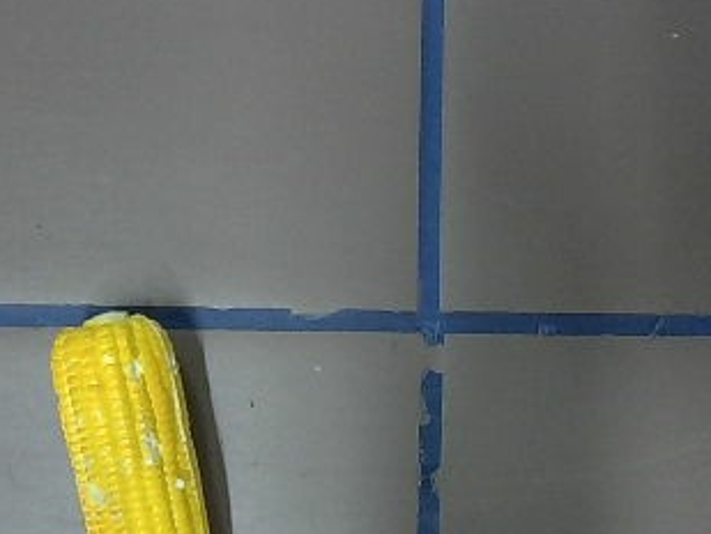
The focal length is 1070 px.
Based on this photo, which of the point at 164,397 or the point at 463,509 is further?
the point at 463,509

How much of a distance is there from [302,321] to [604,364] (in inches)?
5.43

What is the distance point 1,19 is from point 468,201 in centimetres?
22.0

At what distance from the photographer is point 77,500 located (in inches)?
18.79

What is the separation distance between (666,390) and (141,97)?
0.269m

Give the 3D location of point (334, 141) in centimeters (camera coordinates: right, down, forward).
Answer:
(-0.9, -5.6, 48.0)

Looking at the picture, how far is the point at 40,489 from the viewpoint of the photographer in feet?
1.566

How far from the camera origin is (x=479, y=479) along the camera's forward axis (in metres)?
0.478

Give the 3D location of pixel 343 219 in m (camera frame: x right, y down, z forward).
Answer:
(-0.005, -0.021, 0.480)

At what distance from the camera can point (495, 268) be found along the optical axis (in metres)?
0.480

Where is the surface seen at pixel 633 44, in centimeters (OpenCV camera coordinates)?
(12.6, -10.0, 48.2)

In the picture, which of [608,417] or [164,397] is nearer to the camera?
[164,397]

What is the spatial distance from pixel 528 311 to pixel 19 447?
0.235 metres

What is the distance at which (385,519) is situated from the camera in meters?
0.477

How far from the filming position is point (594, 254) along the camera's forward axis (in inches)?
18.90

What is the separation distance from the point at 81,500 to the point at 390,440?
0.135m

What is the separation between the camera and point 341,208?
0.480 m

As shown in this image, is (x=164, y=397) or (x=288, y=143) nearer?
(x=164, y=397)

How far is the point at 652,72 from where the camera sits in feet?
1.580

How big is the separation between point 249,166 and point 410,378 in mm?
119

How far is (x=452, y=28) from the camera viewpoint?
482 mm
